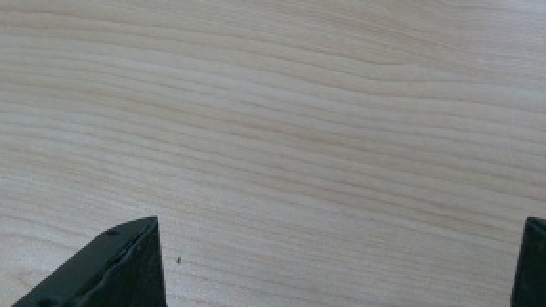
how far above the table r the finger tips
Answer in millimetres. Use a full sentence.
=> The tool tip's height over the table is 20 mm.
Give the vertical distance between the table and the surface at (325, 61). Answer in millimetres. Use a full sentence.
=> Relative to the table, the height of the surface at (325, 61) is 0 mm.
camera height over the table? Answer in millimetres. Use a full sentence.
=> The camera is 121 mm above the table.
